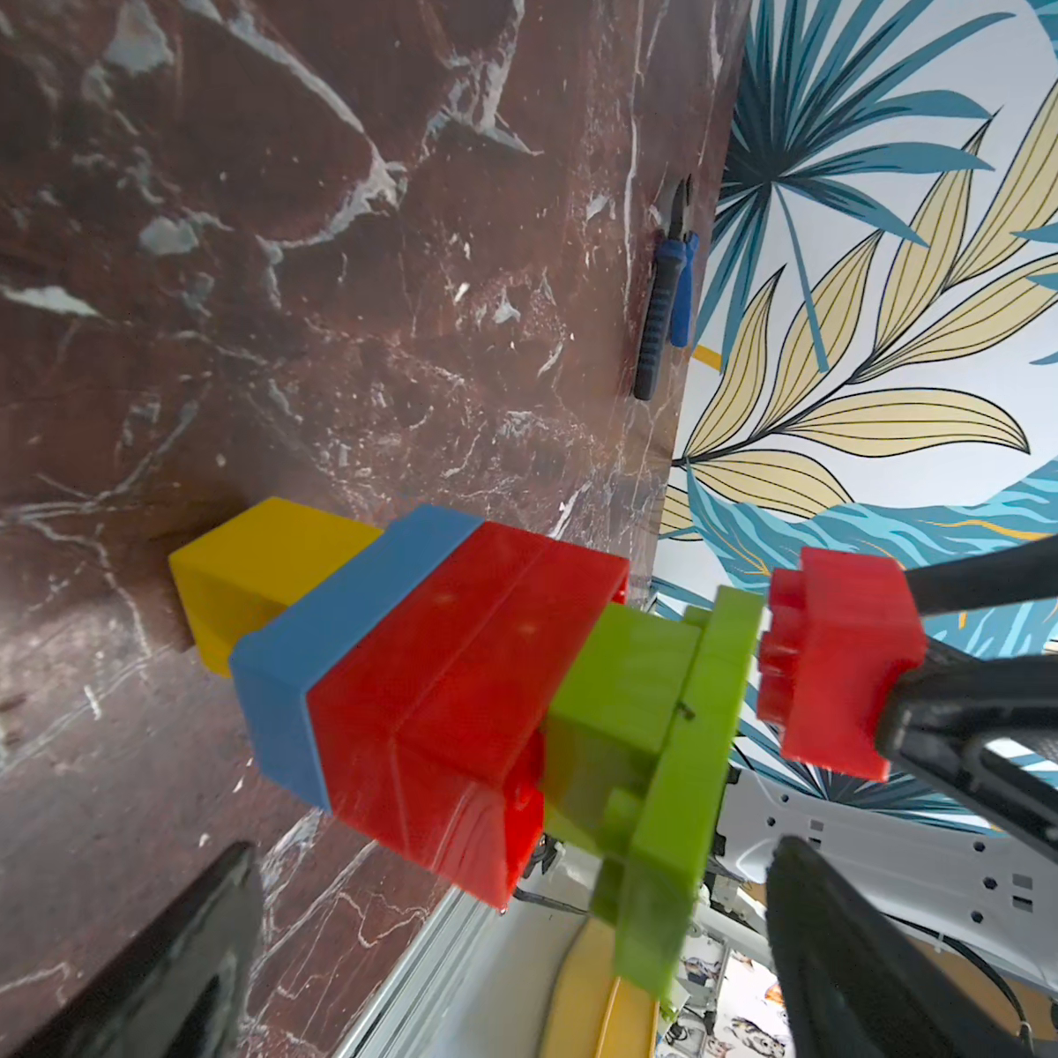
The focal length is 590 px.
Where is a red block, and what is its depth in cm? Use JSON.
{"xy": [843, 641], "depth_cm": 10.8}
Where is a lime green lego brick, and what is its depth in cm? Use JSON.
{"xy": [607, 718], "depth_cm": 9.6}
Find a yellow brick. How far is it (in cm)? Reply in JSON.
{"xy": [272, 553], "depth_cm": 13.8}
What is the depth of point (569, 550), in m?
0.14
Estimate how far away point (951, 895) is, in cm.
33.0
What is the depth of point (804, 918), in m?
0.08
